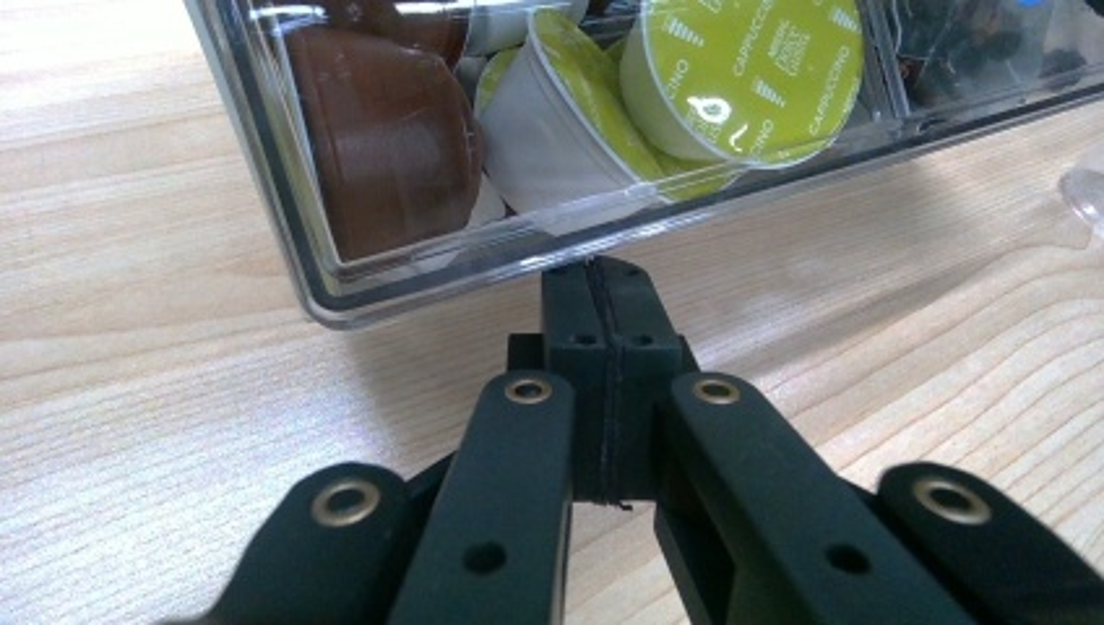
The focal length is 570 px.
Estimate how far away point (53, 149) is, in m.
0.176
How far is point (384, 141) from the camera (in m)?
0.094
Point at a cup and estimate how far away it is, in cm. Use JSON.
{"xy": [740, 71], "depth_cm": 11.3}
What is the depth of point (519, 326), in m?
0.175
